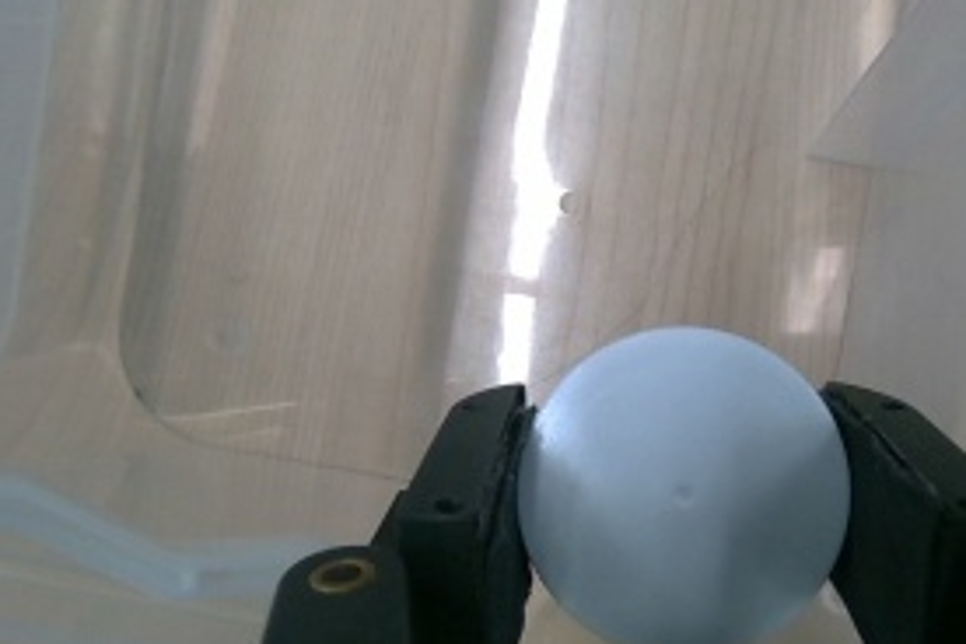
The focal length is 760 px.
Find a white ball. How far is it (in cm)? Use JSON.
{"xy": [684, 460], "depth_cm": 8.6}
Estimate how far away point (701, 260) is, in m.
0.179
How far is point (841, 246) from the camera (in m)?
0.177
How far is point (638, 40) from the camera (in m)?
0.178
